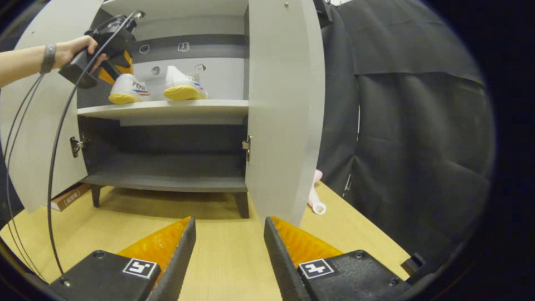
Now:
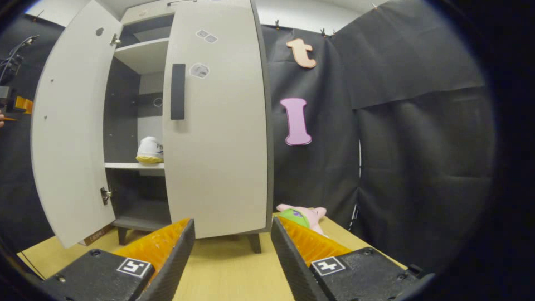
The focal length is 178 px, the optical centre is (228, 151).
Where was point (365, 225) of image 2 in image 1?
[359, 196]
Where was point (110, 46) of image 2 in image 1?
[98, 0]
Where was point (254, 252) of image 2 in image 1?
[241, 217]
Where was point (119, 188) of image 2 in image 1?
[93, 139]
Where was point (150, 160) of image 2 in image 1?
[123, 99]
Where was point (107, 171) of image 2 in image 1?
[80, 118]
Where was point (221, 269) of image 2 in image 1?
[202, 234]
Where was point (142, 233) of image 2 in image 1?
[120, 191]
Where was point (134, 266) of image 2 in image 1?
on the gripper
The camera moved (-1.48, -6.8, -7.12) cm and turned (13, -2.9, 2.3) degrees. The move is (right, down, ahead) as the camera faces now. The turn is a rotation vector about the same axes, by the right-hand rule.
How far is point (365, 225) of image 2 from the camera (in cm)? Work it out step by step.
Same point in image 1: (359, 196)
Lens distortion: too large to triangulate
Depth by eye ≈ 80.6 cm
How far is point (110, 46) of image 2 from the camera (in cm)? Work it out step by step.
Same point in image 1: (98, 0)
Lens distortion: too large to triangulate
Depth by eye ≈ 40.6 cm
